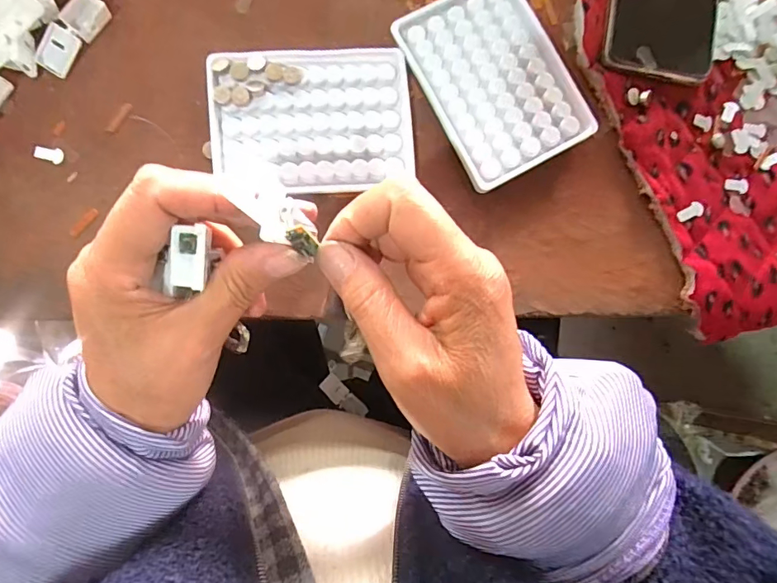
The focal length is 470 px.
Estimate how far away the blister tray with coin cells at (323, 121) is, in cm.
31.4
